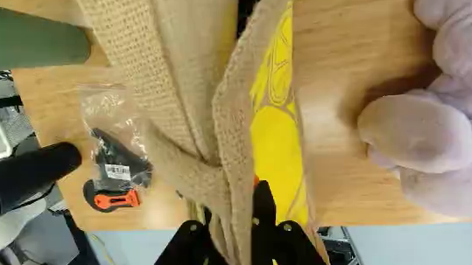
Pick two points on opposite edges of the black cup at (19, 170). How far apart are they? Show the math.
True size ≈ 7.8 cm
Edges: (12, 156), (32, 195)
Size in the image = √((32 - 12)² + (195 - 156)²) = 44 px
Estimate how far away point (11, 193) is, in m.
0.336
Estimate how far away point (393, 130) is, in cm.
26.0
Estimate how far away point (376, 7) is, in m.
0.308
